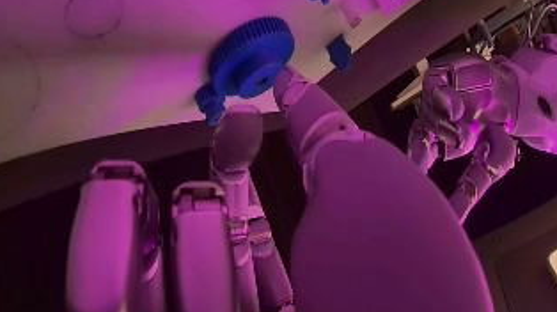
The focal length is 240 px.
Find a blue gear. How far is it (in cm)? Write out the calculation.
Location: (251, 59)
Edge pixels: (217, 91), (285, 24)
Size in the image = sqrt((285 - 217)**2 + (91 - 24)**2) = 95 px
Actual size ~ 5.5 cm
Depth = focal length * actual size / size in the image = 240 * 5.5 / 95 = 13.9 cm
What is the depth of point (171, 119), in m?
0.169
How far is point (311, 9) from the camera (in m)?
0.144
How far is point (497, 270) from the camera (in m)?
1.731
